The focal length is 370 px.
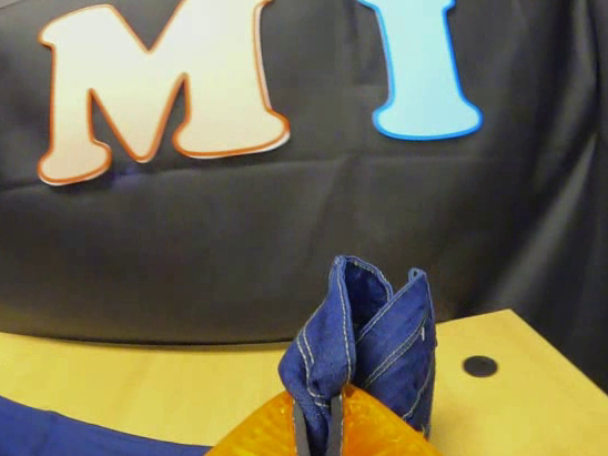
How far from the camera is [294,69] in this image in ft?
1.35

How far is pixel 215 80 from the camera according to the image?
39.8cm

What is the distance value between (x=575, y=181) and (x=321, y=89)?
49.3cm

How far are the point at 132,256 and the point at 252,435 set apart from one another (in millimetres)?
439

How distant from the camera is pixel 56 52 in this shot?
34.7 cm

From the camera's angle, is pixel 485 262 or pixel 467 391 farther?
pixel 485 262

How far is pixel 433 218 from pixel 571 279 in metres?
0.38

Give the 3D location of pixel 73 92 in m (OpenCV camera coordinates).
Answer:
(-0.315, -0.208, 0.375)

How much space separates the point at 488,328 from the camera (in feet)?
1.74

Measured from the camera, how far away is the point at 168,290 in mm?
493

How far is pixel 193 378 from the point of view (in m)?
0.45

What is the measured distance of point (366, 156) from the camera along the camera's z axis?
46.3 centimetres

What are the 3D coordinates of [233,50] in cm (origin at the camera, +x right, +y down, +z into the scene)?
(-9.0, -25.2, 38.7)

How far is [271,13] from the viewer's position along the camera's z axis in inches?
14.79

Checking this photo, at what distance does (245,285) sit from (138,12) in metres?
0.47
